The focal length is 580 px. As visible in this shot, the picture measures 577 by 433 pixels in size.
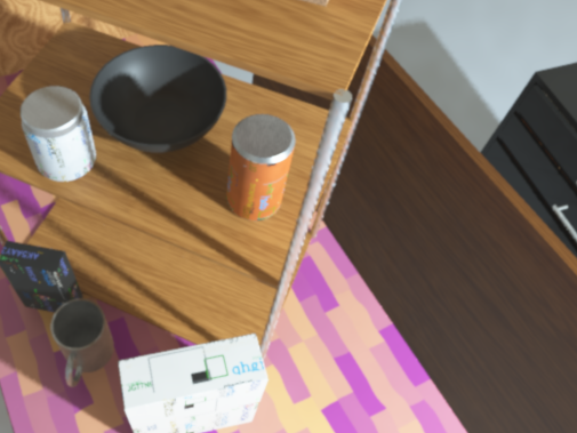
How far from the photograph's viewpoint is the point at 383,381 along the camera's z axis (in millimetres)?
947

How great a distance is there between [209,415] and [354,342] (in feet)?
0.96

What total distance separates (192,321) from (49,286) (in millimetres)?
237

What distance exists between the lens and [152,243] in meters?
1.00

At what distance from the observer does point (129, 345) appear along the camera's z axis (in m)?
0.91

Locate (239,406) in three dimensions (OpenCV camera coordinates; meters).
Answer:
(-0.066, 0.251, 0.777)

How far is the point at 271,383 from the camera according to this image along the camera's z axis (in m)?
0.92

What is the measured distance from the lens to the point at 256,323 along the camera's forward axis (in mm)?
956

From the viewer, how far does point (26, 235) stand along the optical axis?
98.2cm

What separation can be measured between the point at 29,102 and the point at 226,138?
0.820 ft

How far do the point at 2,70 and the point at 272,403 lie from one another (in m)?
0.86

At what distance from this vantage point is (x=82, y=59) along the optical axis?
79.3 cm

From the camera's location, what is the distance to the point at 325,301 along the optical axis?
1003mm

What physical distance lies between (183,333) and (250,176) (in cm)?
40.9

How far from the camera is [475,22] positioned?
8.157 feet

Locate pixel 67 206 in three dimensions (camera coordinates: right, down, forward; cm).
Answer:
(-39.9, -1.8, 101.7)

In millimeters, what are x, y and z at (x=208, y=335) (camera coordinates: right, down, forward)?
(-129, 191, 934)
